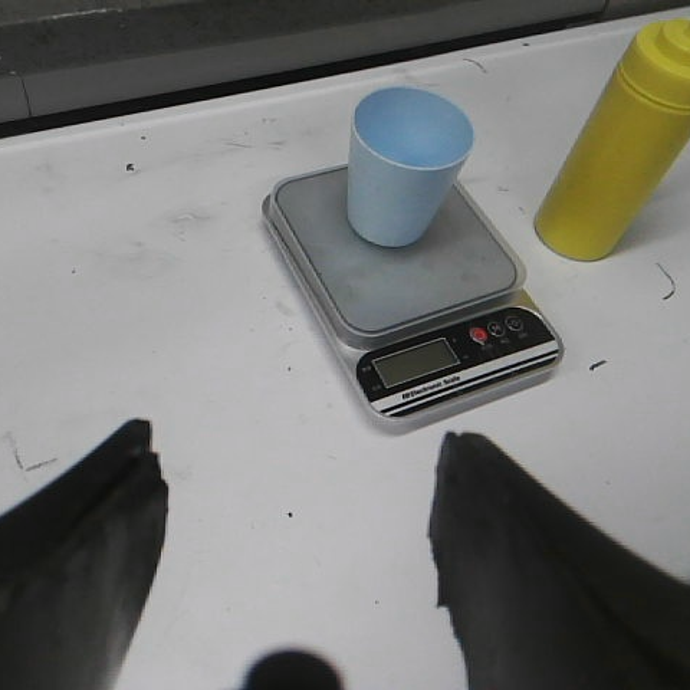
[request] Listing them left to right as the camera sees them, which should I name first, the bottle @ (669, 78) or the cup?
1) the bottle
2) the cup
[reply] 2
[request] To push the bottle @ (669, 78) toward the cup, which side of the bottle @ (669, 78) does my hand go on, right or left, from the camera's view?
1) left
2) right
[reply] 2
